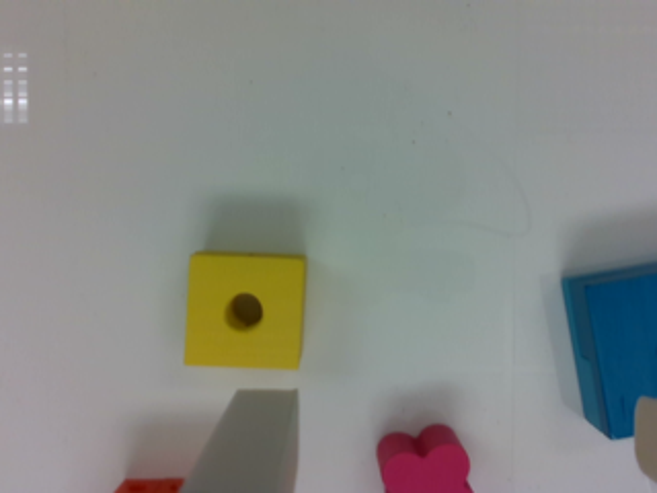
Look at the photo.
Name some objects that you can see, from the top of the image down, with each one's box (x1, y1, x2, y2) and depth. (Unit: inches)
- yellow block with hole: [185, 253, 306, 370]; 11.7 in
- blue box: [563, 263, 657, 440]; 10.8 in
- red block: [378, 425, 472, 493]; 11.1 in

